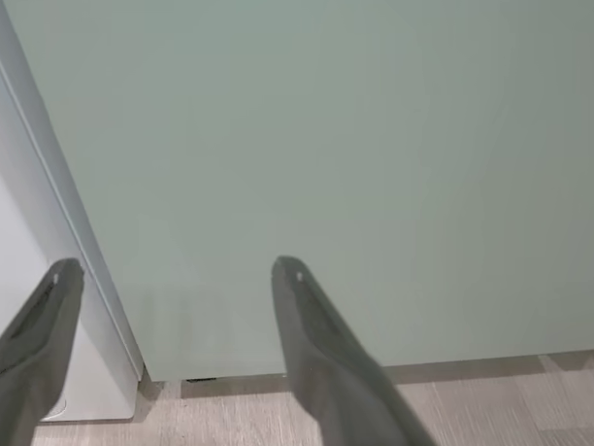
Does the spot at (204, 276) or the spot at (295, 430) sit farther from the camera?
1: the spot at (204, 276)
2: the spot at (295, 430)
2: the spot at (295, 430)
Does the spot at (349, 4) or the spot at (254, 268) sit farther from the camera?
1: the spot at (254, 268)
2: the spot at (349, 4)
1: the spot at (254, 268)
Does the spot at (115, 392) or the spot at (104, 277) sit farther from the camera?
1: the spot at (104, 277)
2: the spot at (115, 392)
2: the spot at (115, 392)
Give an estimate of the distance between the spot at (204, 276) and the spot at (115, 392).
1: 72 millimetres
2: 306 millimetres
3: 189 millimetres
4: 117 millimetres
3: 189 millimetres
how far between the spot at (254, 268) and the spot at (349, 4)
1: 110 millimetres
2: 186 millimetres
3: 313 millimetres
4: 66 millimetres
2: 186 millimetres
